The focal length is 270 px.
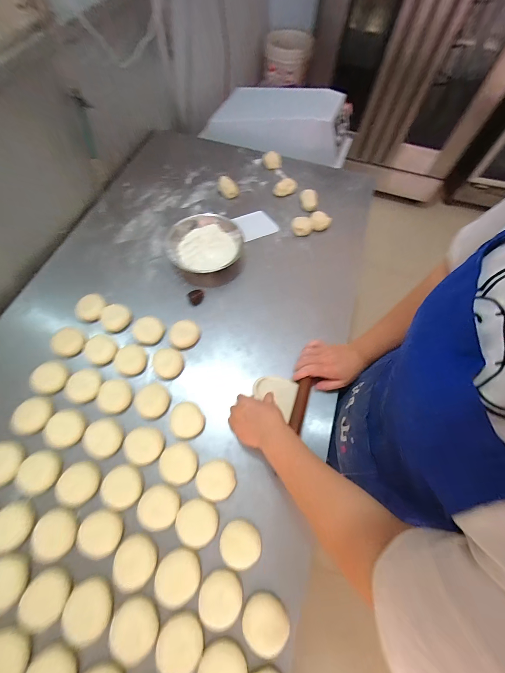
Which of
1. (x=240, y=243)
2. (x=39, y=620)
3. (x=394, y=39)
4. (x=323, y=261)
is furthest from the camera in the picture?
(x=394, y=39)

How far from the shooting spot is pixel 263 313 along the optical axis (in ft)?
2.245

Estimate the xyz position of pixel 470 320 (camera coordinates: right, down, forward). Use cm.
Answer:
(17.5, -1.3, 21.5)

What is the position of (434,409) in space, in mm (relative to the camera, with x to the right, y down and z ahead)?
(153, 61, 226)

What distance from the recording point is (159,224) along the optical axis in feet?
2.526

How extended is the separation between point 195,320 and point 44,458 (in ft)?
1.245

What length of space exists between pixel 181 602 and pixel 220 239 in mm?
744

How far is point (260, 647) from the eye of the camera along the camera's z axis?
38.4 centimetres

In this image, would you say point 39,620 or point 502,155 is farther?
point 502,155

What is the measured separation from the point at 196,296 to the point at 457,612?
60.5 centimetres

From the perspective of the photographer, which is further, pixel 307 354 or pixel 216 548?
pixel 307 354

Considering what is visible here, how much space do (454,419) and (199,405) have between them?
45.0 cm

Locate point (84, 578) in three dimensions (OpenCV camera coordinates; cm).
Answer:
(-26.6, 38.4, 42.5)

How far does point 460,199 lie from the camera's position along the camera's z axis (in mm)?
1805

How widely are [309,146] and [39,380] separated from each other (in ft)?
3.654

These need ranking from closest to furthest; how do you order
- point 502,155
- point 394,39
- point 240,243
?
point 240,243, point 394,39, point 502,155

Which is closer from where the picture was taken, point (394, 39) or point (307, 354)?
point (307, 354)

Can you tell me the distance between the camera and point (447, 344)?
0.227 m

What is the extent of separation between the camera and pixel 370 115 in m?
1.623

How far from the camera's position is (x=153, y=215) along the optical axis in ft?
2.577

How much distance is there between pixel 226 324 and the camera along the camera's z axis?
2.101 feet

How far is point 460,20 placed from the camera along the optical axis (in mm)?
1241

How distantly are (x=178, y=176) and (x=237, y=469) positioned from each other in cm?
86.9
